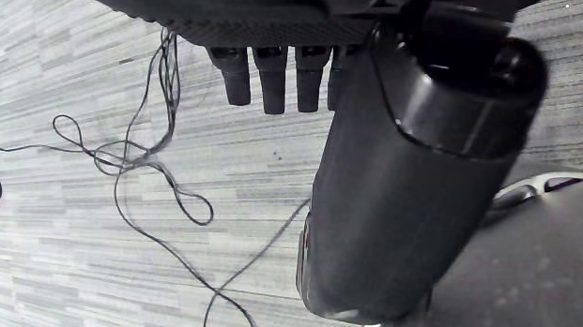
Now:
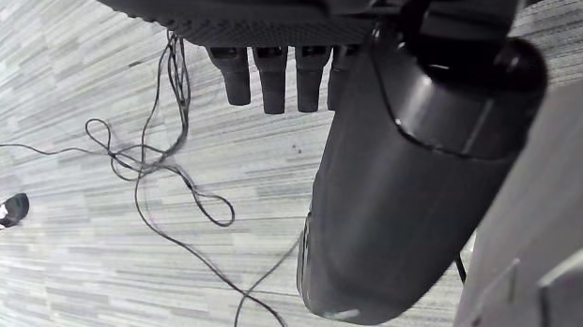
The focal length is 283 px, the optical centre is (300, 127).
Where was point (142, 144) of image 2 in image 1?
[126, 140]
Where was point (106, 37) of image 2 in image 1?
[99, 31]
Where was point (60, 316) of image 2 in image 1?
[25, 307]
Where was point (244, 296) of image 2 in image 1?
[215, 294]
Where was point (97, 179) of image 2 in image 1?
[76, 171]
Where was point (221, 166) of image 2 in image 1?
[203, 167]
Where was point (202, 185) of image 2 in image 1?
[183, 184]
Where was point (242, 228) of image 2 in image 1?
[219, 227]
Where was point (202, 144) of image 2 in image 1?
[186, 145]
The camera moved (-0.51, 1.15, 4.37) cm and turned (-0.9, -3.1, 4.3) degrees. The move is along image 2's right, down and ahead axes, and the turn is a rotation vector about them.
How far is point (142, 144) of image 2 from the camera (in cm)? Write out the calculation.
Same point in image 1: (126, 140)
Lens distortion: small
Without the rotation = (126, 140) rotated by (0.9, 3.1, -4.3) degrees = (148, 147)
Parallax in x = 148 - 142 = 6 px, too small to triangulate
Depth: about 86.9 cm
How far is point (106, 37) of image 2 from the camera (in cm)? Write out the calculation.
Same point in image 1: (99, 31)
Lens distortion: small
Without the rotation = (99, 31) rotated by (0.9, 3.1, -4.3) degrees = (114, 44)
Parallax in x = 114 - 106 = 8 px, too small to triangulate
Depth: about 87.9 cm
